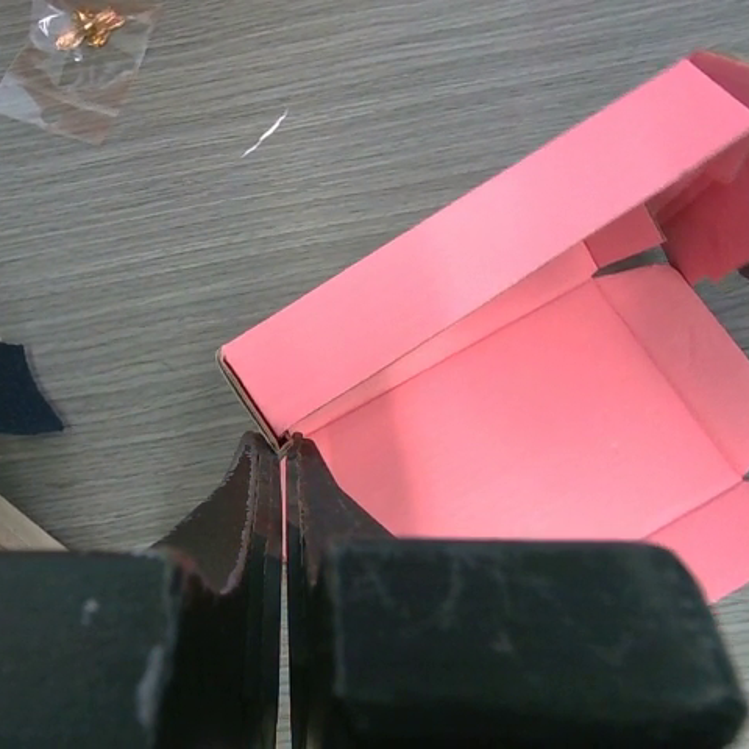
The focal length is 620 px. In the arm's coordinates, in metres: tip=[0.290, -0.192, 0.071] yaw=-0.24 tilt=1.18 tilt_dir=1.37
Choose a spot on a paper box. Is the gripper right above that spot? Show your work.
Paper box: pixel (529, 406)
Going straight down, the gripper lands at: (282, 452)
Offset right in the picture: about 0.075 m
Offset up in the picture: about 0.022 m
Picture right, in the arm's axes = (cos(yaw), sin(yaw)) = (cos(-0.24), sin(-0.24)) = (0.971, -0.238)
Picture up, in the arm's axes = (-sin(yaw), cos(yaw)) = (0.238, 0.971)
Move = offset right * picture right + offset up * picture up = 0.075 * (0.971, -0.238) + 0.022 * (0.238, 0.971) = (0.078, 0.004) m
Target = tip + move = (0.290, -0.192) + (0.078, 0.004) = (0.368, -0.188) m
Distance to move = sqrt(0.078^2 + 0.004^2) = 0.078 m
Lined up (within 0.02 m)? 0.078 >= 0.02, so no
